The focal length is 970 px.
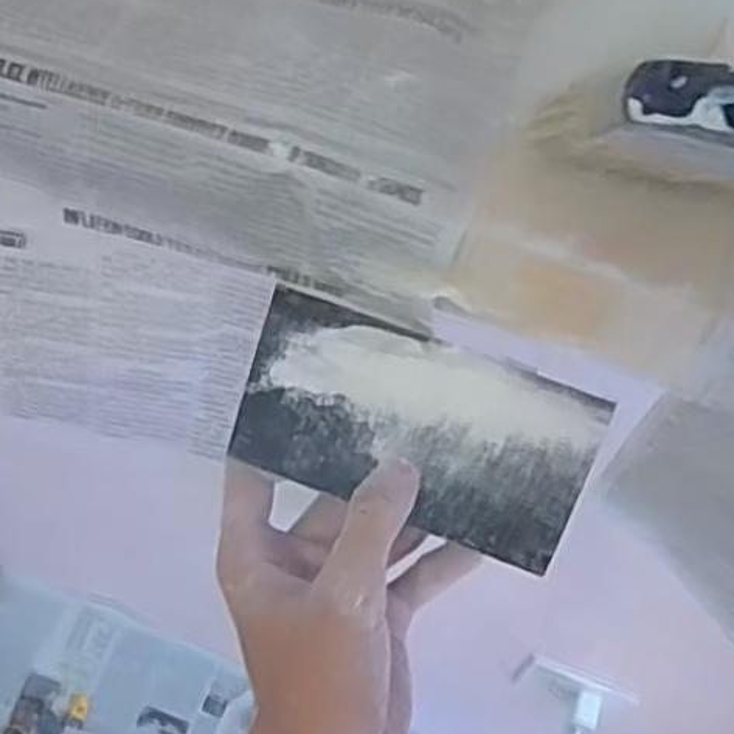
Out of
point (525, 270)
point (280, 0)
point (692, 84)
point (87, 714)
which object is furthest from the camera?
point (87, 714)

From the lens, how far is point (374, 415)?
380 mm

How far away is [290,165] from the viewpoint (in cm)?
36.9

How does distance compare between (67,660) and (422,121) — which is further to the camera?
(67,660)

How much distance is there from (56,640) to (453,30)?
116.3 cm

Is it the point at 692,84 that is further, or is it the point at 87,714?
the point at 87,714

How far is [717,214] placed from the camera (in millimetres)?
373

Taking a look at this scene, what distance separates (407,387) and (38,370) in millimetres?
190

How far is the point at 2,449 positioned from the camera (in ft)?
4.604

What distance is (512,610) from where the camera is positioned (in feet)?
3.646

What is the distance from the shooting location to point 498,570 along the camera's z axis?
3.590 ft

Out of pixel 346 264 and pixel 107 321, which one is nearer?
pixel 346 264

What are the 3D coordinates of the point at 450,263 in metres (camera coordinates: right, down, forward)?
(0.029, -0.036, 0.375)

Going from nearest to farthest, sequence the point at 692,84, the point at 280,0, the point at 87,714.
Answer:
the point at 692,84 → the point at 280,0 → the point at 87,714

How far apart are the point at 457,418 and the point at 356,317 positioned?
6.5 cm

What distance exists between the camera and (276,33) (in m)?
0.408

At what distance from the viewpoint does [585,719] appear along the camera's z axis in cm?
108.8

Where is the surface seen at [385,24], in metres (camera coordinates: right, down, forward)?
(0.005, -0.134, 0.426)

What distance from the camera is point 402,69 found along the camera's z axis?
0.402m

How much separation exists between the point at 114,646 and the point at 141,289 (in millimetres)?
1035

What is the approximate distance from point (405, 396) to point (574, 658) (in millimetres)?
810

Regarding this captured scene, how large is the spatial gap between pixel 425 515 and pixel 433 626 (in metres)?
0.817

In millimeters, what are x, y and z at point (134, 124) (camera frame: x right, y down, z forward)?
(-87, -88, 372)
